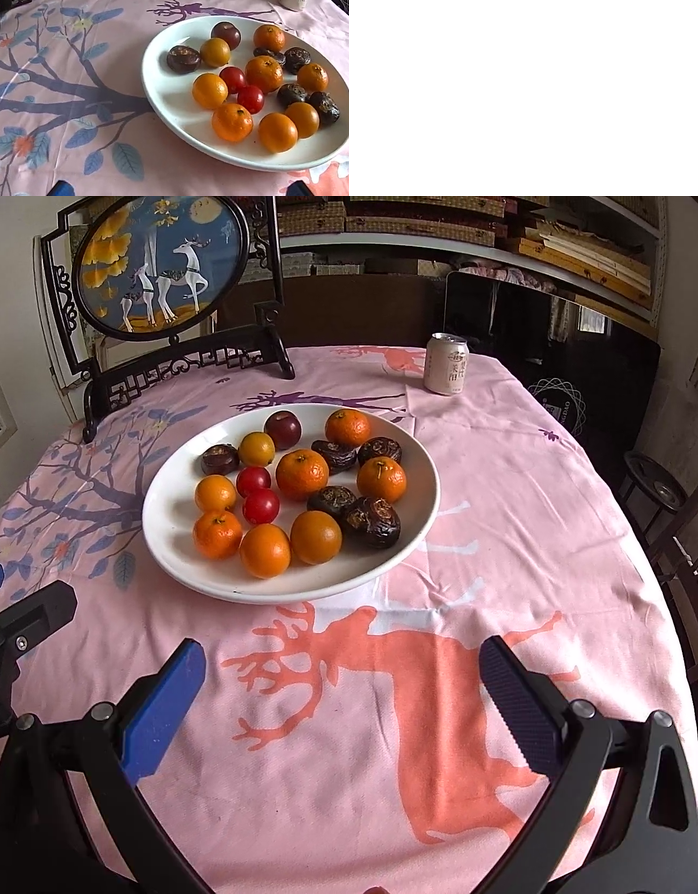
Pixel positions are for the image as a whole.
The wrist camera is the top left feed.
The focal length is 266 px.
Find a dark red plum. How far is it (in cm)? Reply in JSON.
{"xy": [225, 35], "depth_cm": 33.1}
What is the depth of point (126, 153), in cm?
24.3
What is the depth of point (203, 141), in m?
0.245
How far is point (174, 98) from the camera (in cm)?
28.3
